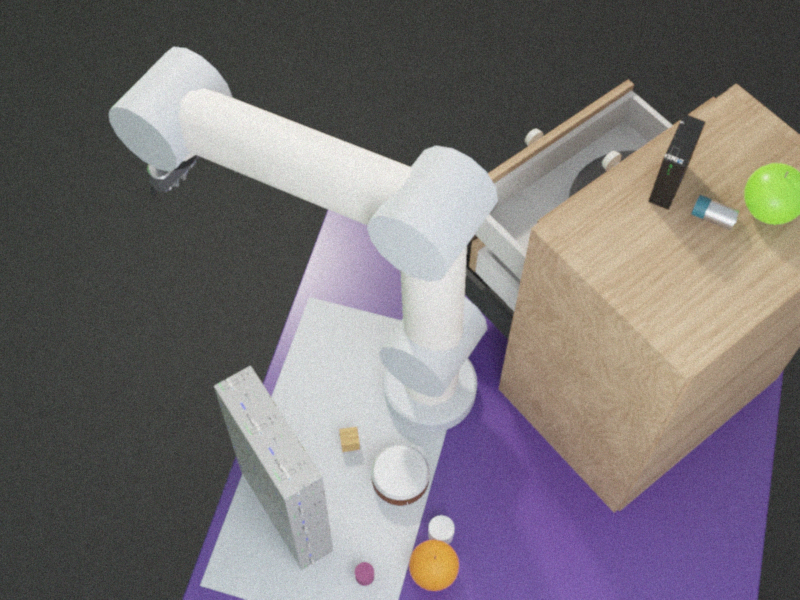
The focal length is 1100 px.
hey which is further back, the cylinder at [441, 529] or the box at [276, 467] the cylinder
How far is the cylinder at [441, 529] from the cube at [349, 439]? approx. 0.19 metres
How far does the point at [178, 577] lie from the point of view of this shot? approx. 2.23 metres
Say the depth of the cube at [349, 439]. approx. 1.63 metres
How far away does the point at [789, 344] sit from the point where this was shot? approx. 1.54 metres
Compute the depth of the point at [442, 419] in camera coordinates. approx. 1.64 metres
